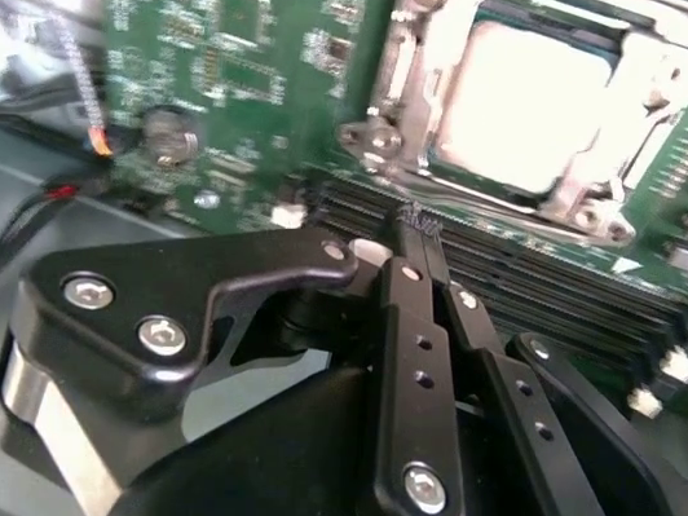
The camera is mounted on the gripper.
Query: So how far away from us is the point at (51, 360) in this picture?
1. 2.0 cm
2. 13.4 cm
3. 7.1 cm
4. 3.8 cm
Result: 3. 7.1 cm
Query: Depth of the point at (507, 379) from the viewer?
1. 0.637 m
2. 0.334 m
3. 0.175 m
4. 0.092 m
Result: 4. 0.092 m
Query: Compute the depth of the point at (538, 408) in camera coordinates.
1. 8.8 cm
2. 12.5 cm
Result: 1. 8.8 cm
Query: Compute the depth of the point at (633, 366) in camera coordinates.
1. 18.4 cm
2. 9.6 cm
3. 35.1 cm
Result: 1. 18.4 cm
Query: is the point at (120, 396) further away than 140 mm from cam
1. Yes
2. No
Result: 2. No
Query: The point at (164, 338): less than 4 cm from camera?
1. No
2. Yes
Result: 1. No
